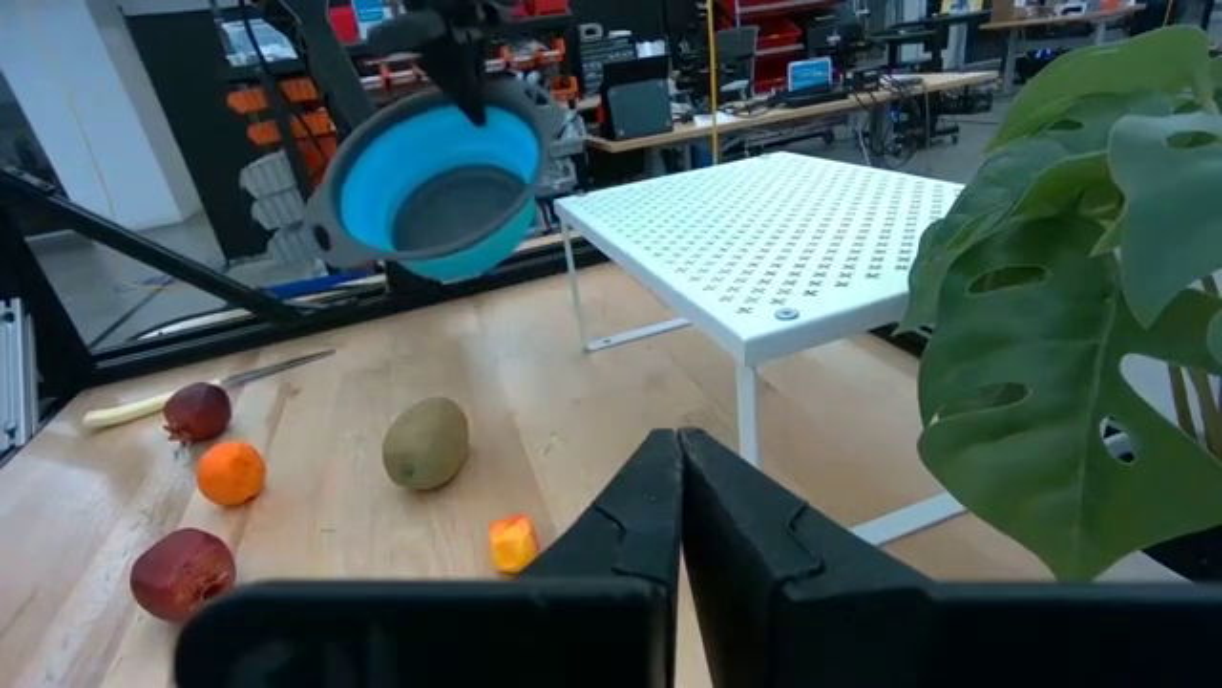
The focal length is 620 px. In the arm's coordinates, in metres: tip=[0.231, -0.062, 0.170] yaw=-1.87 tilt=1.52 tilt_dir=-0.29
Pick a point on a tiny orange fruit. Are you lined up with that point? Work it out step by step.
Tiny orange fruit: at (231, 471)
Going straight down, the gripper lands: below the picture
Gap right in the picture ≈ -0.294 m
Gap up in the picture ≈ 0.250 m
Picture right, in the arm's axes = (cos(yaw), sin(yaw)) = (cos(-1.87), sin(-1.87)) = (-0.295, -0.956)
Picture up, in the arm's axes = (-sin(yaw), cos(yaw)) = (0.956, -0.295)
Move = gap right * picture right + gap up * picture up = -0.294 * (-0.295, -0.956) + 0.250 * (0.956, -0.295) = (0.326, 0.207) m
Goal = tip + move = (0.231, -0.062) + (0.326, 0.207) = (0.557, 0.145) m
Distance to move = sqrt(0.326^2 + 0.207^2) = 0.386 m
Lined up (within 0.02 m)? 0.386 >= 0.02, so no
